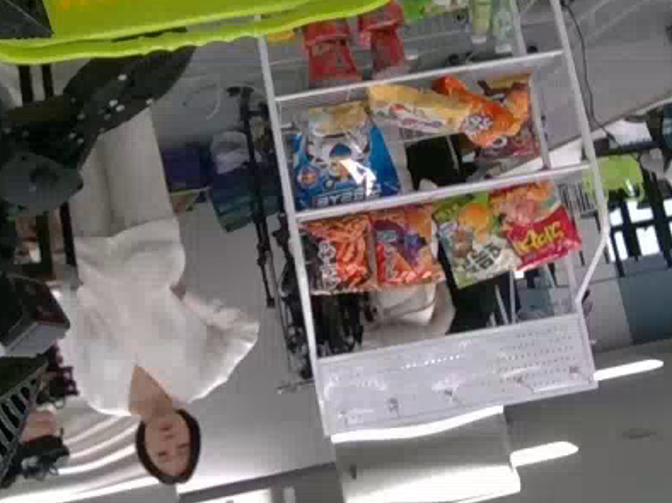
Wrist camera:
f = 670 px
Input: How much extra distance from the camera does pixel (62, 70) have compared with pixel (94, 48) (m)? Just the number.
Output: 2.09
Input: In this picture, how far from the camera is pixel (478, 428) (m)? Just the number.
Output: 3.92
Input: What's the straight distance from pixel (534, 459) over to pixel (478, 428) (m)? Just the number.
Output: 1.83
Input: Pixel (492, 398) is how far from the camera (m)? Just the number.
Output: 1.75
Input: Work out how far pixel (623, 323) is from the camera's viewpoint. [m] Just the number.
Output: 9.36
